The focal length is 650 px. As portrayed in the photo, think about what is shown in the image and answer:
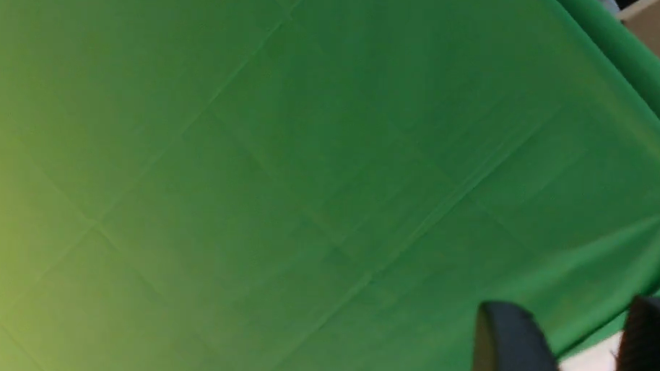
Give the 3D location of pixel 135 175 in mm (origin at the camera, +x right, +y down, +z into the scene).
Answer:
(-208, -10, 697)

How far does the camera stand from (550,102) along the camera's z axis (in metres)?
0.58

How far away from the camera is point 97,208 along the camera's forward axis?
712mm

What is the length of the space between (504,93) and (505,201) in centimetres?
10.1

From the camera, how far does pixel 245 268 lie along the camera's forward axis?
69.3 cm

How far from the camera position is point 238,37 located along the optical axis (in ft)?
2.11

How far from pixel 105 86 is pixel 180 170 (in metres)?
0.12

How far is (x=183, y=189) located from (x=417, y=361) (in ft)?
0.98

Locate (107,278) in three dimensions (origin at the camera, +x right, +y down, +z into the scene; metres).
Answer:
(-0.246, 0.103, 0.724)

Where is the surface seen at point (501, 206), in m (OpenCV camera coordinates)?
(0.161, 0.020, 0.617)

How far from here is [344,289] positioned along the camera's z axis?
0.67m

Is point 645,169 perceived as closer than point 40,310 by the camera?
Yes

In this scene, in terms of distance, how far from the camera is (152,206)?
0.70 metres

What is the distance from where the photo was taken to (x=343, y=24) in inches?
24.36

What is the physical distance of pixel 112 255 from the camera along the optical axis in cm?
71.9

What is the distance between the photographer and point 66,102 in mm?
694

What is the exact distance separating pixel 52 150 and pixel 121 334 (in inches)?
8.58

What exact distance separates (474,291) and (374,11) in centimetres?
28.4

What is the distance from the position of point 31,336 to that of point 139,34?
1.217 ft
